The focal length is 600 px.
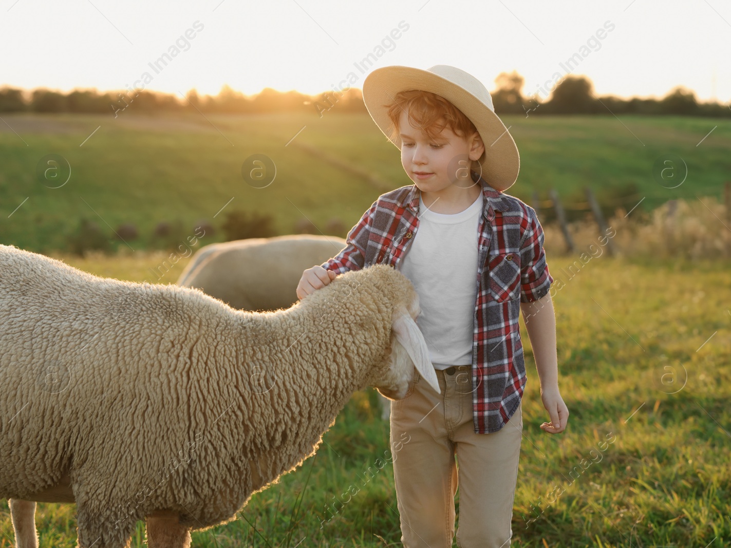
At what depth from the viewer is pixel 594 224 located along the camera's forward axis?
15648mm

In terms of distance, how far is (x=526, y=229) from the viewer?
2.35 metres

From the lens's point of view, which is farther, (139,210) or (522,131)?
(522,131)

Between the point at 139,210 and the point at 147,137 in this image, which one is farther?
the point at 147,137

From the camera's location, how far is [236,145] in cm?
4225

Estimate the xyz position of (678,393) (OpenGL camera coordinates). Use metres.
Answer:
(2.48, -0.95, -4.80)

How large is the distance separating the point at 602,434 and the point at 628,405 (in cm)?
68

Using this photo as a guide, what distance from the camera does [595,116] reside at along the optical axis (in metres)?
56.3

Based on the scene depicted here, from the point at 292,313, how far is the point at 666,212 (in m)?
13.5

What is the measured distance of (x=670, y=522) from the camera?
3.12m

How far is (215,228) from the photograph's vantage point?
102 feet

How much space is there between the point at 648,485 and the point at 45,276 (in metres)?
3.33

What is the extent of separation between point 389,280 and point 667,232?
39.6 ft

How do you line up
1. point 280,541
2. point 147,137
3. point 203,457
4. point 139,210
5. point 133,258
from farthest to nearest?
point 147,137
point 139,210
point 133,258
point 280,541
point 203,457

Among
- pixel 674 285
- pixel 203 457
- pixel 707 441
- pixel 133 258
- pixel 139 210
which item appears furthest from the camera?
pixel 139 210

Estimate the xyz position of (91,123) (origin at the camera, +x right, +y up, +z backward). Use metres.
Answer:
(-21.48, 11.85, -47.17)

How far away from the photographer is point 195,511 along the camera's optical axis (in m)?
2.22

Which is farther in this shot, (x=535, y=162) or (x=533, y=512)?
(x=535, y=162)

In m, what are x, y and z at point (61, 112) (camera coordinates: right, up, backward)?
(-25.36, 13.45, -50.15)

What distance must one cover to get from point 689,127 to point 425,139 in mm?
49609

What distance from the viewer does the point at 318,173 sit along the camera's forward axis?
40.2 meters

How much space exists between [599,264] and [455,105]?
1084 centimetres

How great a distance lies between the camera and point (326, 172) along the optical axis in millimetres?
40203
